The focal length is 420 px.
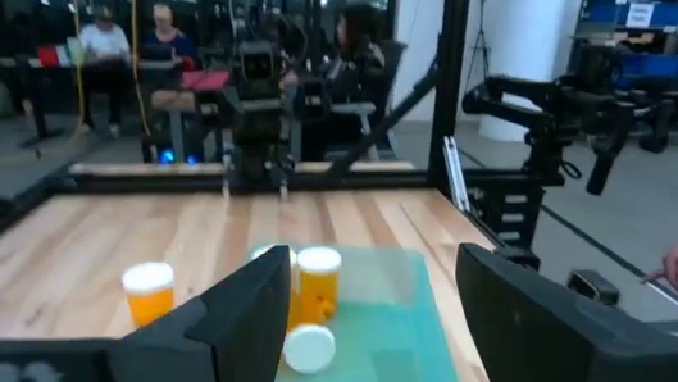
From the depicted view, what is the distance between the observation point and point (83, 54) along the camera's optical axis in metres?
3.56

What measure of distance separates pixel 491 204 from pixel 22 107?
4.68m

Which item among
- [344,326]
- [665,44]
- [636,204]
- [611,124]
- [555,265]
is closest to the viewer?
[344,326]

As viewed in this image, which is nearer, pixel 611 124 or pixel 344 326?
pixel 344 326

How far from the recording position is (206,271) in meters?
0.54

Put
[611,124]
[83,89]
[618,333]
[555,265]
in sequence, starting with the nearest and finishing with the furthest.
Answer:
[618,333]
[611,124]
[555,265]
[83,89]

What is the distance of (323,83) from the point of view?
2.106 ft

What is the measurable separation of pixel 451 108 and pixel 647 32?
4848 mm

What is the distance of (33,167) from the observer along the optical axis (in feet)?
10.19

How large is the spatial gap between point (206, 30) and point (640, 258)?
12.663 ft

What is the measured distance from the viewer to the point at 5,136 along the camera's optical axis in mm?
3813

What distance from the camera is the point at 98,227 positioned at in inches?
25.13

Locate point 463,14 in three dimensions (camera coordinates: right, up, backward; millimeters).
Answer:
(226, 320, -749)

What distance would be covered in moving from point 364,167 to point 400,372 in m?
0.60

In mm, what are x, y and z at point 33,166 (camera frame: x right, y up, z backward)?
(-2316, 190, -3131)

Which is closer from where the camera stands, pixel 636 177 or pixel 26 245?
pixel 26 245

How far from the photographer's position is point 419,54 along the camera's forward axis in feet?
13.06

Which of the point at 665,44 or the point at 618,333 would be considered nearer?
the point at 618,333

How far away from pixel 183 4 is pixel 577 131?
387.5cm

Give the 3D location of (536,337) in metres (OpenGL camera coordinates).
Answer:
(0.034, -0.025, -0.070)

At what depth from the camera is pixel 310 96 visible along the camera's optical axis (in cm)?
62.8

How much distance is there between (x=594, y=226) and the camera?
2.81 meters

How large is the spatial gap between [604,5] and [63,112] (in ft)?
17.83
